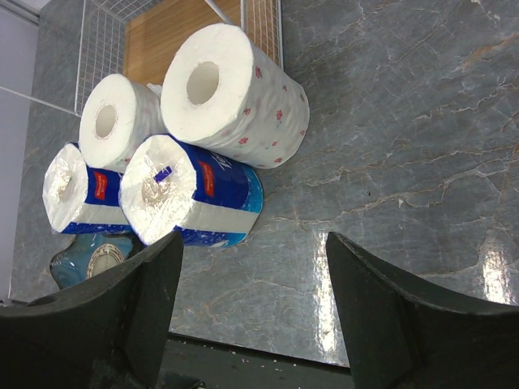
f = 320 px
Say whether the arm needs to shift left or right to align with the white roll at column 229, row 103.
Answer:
left
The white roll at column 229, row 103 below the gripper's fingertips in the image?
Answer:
no
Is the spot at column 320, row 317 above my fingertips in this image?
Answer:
no
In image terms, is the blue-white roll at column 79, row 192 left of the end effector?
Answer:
yes
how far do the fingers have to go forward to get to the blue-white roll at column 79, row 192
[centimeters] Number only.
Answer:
16.0
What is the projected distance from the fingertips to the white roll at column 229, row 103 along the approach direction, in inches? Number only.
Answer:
5.6
